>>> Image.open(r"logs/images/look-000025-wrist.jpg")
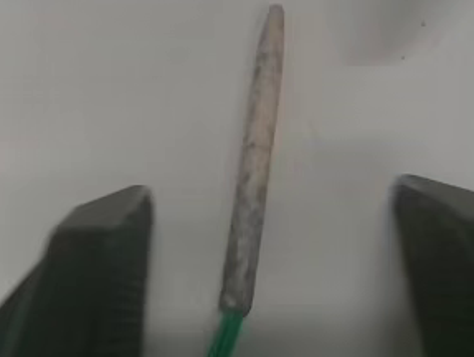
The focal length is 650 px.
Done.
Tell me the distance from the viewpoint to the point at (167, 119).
0.109 m
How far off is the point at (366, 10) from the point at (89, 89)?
0.051 m
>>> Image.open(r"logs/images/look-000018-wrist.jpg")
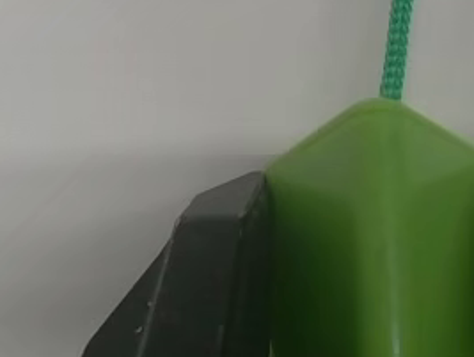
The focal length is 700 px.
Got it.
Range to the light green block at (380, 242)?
0.082 m
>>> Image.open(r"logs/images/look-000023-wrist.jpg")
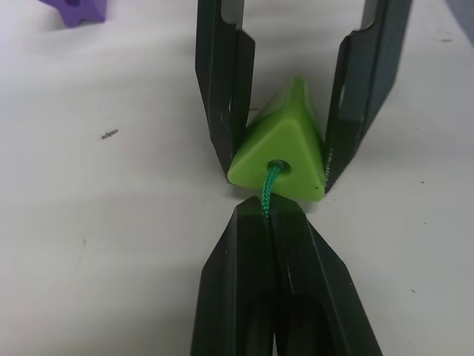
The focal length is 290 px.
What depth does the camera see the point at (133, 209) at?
0.107 m
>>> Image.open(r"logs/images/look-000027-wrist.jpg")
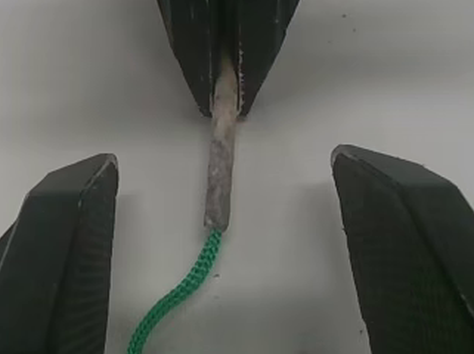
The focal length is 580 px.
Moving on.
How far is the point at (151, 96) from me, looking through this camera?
0.124 m
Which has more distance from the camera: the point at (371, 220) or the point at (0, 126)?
the point at (0, 126)
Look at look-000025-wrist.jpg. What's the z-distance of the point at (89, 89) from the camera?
0.113 m
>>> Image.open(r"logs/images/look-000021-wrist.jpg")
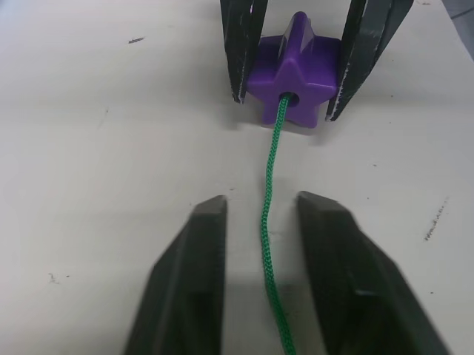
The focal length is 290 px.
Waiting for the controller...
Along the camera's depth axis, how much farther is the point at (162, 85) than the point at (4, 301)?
0.042 m
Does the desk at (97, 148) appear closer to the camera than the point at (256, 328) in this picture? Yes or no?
no
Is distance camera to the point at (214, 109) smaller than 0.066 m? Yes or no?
no
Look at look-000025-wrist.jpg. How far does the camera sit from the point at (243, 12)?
0.117 m
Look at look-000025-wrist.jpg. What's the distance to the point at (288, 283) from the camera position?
0.098 m
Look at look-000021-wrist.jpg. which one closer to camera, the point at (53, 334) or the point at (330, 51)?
the point at (53, 334)
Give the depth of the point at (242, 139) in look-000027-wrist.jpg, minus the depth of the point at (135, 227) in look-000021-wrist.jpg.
0.022 m
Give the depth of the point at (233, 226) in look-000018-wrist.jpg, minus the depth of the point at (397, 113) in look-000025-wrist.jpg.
-0.031 m
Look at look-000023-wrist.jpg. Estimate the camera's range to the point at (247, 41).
0.090 m
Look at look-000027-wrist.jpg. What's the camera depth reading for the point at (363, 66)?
0.126 m
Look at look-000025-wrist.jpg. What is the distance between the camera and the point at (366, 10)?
0.116 m
